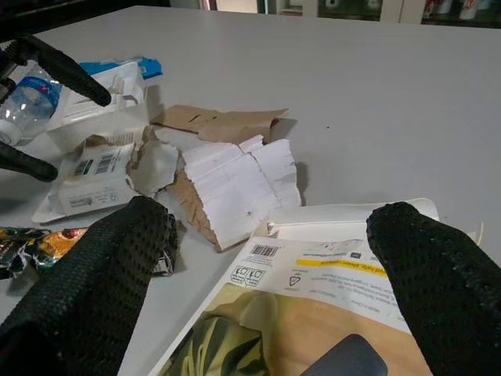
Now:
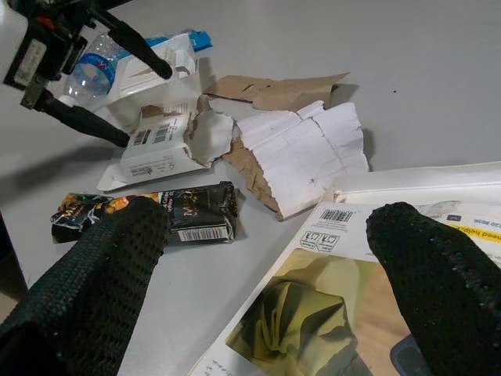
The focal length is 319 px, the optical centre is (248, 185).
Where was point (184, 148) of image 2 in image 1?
[126, 179]
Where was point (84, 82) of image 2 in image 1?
[24, 106]
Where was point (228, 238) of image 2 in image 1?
[167, 271]
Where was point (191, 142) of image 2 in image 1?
[134, 173]
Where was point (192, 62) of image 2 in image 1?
[141, 90]
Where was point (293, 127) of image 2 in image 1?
[234, 160]
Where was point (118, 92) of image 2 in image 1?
[61, 118]
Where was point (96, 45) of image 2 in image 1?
[39, 69]
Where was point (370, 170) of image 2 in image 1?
[302, 203]
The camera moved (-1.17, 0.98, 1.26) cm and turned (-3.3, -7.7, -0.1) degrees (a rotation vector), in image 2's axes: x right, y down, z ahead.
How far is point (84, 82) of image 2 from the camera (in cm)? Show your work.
Match in image 1: (24, 106)
Lens distortion: small
Corrected for the turn = (24, 106) rotated by (3.3, 7.7, 0.1) degrees = (80, 93)
Disparity in y = 93 − 82 = 11 px
Pixels from centre = 93 − 185 = -92 px
Depth = (focal length × move down − pixels from centre × move ahead) / disparity = (319 × 0.98 − (-92) × 1.26) / 11 = (312.62 − (-115.92)) / 11 = 428.54 / 11 = 39.0 cm
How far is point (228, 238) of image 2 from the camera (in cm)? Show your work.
Match in image 1: (167, 271)
Lens distortion: small
Corrected for the turn = (167, 271) rotated by (3.3, 7.7, 0.1) degrees = (212, 250)
Disparity in x = 212 − 228 = -16 px
Pixels from centre = 212 − 248 = -36 px
Depth = (focal length × move right − pixels from centre × move ahead) / disparity = (319 × (-1.17) − (-36) × 1.26) / (-16) = (-373.23 − (-45.36)) / (-16) = -327.87 / (-16) = 20.5 cm
